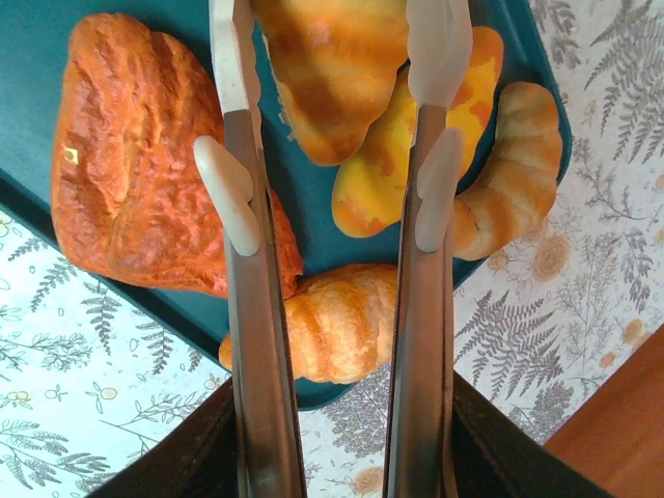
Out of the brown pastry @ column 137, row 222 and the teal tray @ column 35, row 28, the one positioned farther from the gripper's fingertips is the teal tray.
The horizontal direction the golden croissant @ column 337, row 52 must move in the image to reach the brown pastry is left.
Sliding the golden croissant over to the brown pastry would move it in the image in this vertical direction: down.
